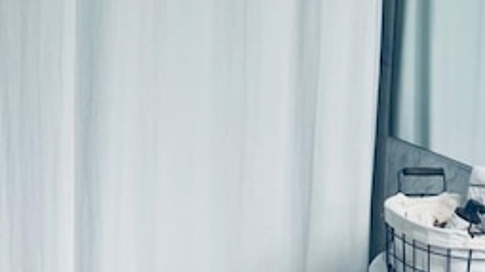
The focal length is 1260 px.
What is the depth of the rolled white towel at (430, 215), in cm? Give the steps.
Endpoints: (384, 219), (464, 219)
Actual span ≈ 14.7 cm
Span in pixels = 464 − 384 = 80 px
Distance = focal length × actual span ÷ span in pixels = 1260 × 14.7 ÷ 80 = 231.5 cm
